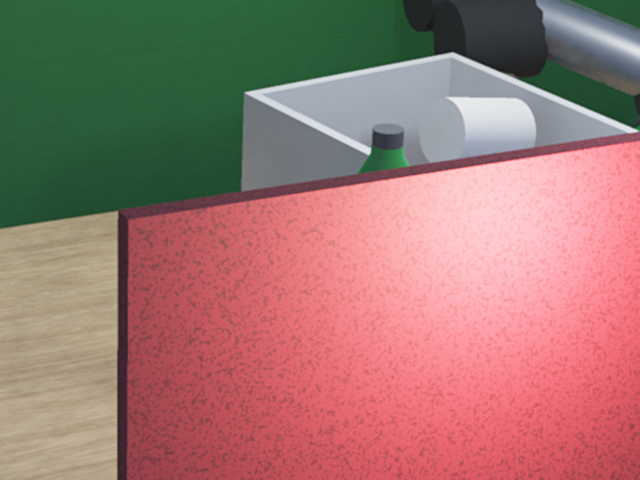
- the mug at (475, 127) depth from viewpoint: 2.34 m.
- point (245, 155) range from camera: 2.43 m.
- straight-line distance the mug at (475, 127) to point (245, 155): 0.27 m.
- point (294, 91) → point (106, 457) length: 0.55 m.
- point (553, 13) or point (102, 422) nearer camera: Point (102, 422).
